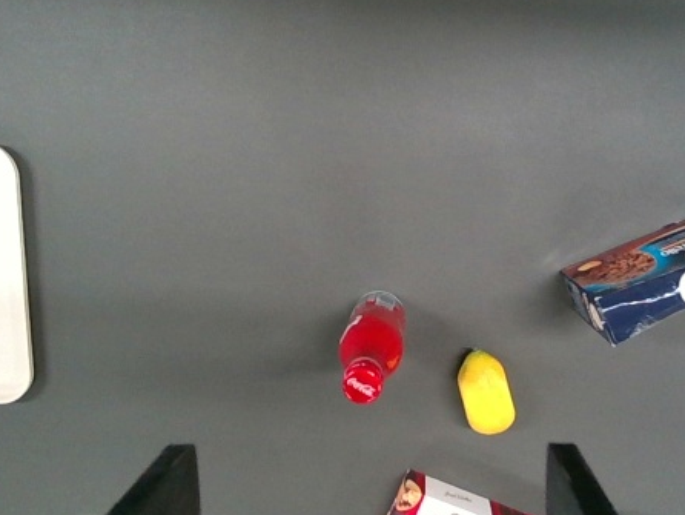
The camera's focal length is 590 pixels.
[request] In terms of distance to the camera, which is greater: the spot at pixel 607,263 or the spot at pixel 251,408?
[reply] spot at pixel 251,408
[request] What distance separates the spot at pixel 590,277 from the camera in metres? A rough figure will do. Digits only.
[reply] 0.51
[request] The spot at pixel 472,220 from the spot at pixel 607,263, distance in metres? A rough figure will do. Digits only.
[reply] 0.13
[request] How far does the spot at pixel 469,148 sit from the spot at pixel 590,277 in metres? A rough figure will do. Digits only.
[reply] 0.16
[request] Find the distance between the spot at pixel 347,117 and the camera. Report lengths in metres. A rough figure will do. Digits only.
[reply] 0.56
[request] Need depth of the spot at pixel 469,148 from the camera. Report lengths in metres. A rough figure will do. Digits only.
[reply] 0.56
